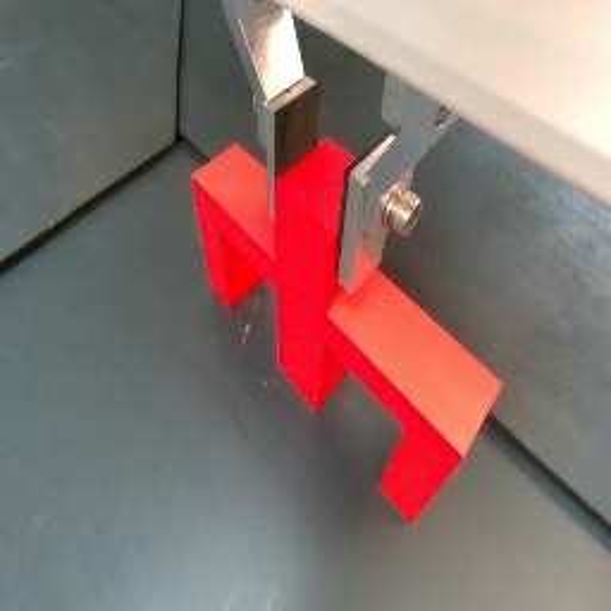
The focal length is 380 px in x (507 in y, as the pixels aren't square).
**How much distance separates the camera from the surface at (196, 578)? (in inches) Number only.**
6.6

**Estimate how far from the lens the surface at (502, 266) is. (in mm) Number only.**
196

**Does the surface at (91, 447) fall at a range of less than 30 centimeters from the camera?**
Yes

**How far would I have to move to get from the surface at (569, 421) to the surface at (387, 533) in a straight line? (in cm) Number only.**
9.8

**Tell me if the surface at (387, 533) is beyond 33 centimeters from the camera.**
No

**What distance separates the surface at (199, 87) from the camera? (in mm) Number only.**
296

